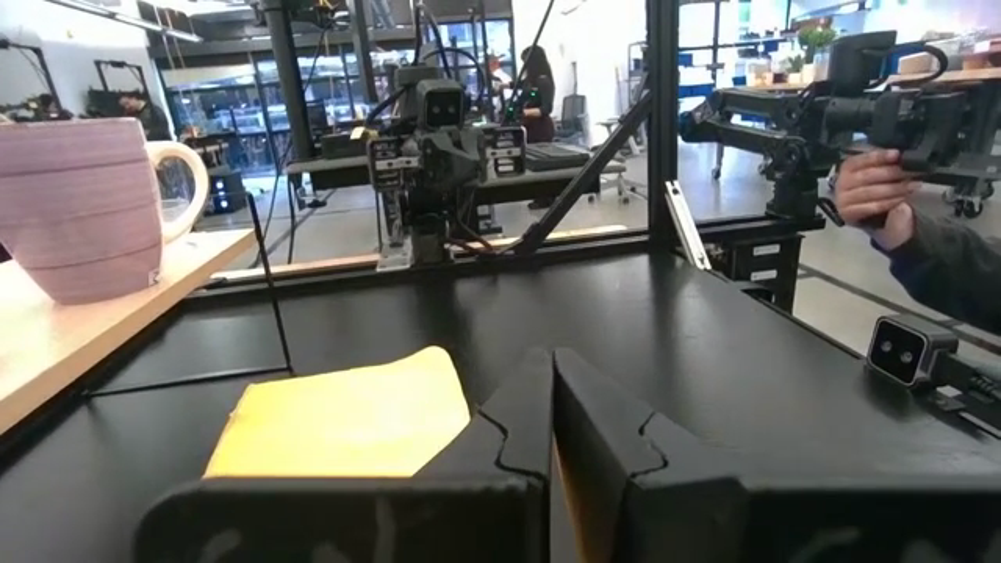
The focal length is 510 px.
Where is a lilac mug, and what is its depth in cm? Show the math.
Location: (85, 235)
Endpoints: (104, 119), (104, 299)
Size in pixels = 299 − 119 = 180 px
True size ≈ 10.4 cm
Depth = focal length × true size / size in pixels = 510 × 10.4 / 180 = 29.5 cm
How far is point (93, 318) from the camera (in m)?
0.28
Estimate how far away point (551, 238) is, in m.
0.85
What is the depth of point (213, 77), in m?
4.28
